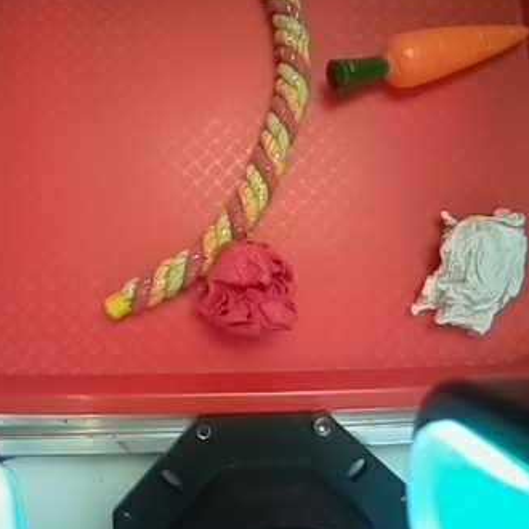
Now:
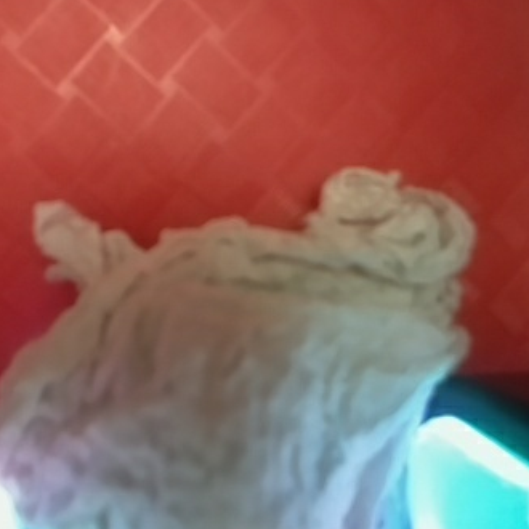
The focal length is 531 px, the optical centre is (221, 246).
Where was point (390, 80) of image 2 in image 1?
[504, 190]
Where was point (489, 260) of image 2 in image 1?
out of view
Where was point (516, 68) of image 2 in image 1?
out of view
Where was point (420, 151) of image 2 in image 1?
[512, 206]
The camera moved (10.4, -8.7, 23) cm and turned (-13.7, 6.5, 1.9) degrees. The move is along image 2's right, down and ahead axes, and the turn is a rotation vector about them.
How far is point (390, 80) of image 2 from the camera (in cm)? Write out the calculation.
Same point in image 1: (504, 190)
Lens distortion: too large to triangulate
Depth by eye ≈ 6.6 cm
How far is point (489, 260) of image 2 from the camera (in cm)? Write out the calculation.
Same point in image 1: out of view, so can't triangulate
Depth by eye ≈ 7.1 cm
